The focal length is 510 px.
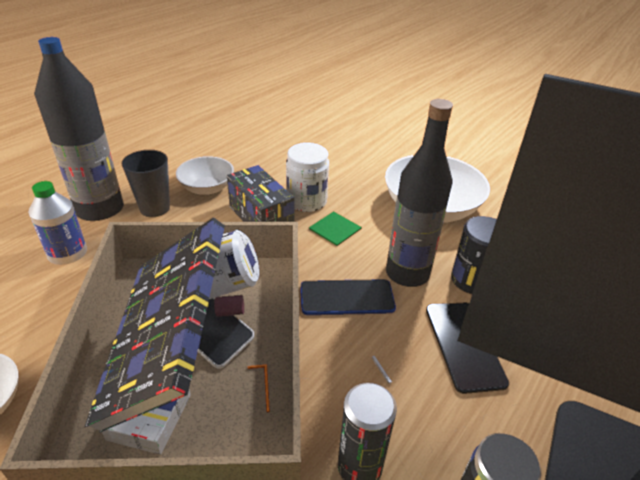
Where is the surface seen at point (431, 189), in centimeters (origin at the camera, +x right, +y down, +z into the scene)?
(15.5, -7.0, 70.7)

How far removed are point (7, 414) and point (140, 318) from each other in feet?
0.686

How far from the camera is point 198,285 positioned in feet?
1.867

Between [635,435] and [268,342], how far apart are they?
1.587 feet

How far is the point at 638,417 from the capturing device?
0.659m

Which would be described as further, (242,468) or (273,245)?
(273,245)

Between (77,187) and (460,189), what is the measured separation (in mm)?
714

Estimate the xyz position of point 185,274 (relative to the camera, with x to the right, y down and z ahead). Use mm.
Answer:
(-159, 41, 602)

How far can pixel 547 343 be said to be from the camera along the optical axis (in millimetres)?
521

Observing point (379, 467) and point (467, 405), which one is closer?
point (379, 467)

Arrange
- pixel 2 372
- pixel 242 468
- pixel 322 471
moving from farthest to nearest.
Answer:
pixel 2 372 > pixel 322 471 > pixel 242 468

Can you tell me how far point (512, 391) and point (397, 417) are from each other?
0.542 feet

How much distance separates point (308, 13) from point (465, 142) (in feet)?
3.427

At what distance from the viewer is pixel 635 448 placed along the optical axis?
2.019 ft

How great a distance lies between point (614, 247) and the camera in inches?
16.92

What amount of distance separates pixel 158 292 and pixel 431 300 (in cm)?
41.8

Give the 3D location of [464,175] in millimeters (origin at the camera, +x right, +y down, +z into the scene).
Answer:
(289, -129, 1015)

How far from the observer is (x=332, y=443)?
618mm

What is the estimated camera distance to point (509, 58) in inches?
64.71

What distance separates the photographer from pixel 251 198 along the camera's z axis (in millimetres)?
875

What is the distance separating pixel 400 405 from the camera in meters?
0.661

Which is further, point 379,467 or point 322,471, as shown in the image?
point 322,471

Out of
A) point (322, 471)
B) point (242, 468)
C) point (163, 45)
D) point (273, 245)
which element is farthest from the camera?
point (163, 45)
